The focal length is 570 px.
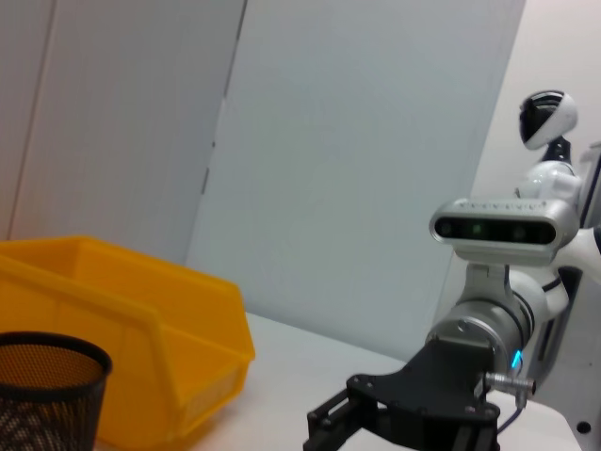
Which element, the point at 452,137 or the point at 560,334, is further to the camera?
the point at 560,334

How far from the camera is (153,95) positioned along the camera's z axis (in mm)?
714

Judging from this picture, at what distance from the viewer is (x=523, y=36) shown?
237.0 cm

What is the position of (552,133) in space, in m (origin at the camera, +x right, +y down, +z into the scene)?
(0.846, -0.311, 1.957)

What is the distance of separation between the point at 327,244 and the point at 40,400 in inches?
23.60

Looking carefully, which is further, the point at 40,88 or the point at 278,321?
the point at 278,321

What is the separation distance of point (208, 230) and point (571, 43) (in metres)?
2.001

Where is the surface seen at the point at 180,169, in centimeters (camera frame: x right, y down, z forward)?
(-17.6, -8.3, 84.0)

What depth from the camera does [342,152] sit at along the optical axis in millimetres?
863

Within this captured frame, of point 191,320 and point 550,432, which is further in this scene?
point 550,432

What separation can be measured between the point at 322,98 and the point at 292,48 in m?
0.090

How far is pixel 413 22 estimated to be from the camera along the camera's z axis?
82.8 cm

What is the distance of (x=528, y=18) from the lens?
2.362m

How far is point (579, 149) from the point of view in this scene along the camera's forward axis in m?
2.306

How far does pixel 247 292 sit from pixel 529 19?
2.005 metres

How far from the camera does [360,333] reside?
0.863m

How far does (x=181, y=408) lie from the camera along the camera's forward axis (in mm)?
420
